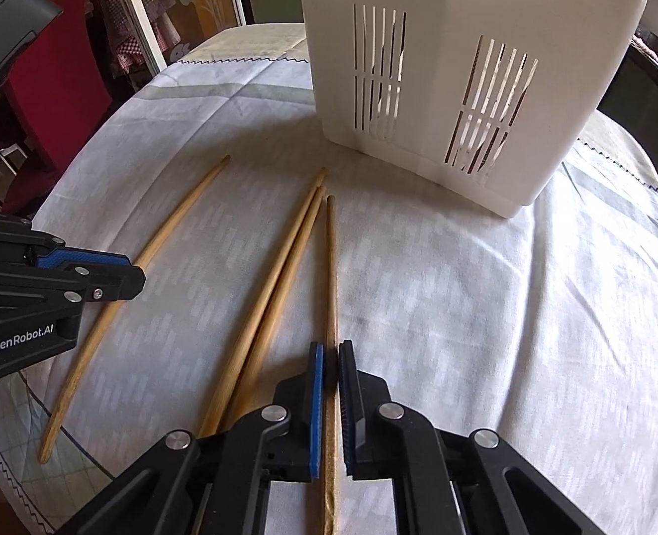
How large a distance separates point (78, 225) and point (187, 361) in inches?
6.04

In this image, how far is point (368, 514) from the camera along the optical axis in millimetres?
97

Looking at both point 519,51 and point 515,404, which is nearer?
point 519,51

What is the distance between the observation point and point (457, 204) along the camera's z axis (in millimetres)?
161

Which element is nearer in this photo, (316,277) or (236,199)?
(316,277)

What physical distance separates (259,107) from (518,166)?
0.18 meters

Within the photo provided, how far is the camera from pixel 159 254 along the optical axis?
15.8 cm

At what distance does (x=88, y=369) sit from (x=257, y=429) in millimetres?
137

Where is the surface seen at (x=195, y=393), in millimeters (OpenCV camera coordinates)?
(-62, 58, 124)

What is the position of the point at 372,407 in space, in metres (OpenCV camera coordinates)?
(0.012, 0.039, 0.080)

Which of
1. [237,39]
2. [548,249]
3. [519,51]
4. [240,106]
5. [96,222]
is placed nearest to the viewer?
[519,51]

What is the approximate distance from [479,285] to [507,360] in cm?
3.9

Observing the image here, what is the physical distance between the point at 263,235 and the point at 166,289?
0.06m

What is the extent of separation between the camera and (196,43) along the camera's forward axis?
30.79 inches

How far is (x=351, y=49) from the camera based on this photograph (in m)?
0.12

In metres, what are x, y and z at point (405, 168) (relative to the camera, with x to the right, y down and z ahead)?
(0.045, -0.059, 0.172)

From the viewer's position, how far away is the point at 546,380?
0.377 ft

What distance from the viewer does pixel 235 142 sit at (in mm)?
194

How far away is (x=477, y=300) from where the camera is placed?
136 mm

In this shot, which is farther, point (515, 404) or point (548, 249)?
point (548, 249)

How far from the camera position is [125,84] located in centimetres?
138.4

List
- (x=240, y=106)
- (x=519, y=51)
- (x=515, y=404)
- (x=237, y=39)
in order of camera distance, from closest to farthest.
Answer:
(x=519, y=51), (x=515, y=404), (x=240, y=106), (x=237, y=39)
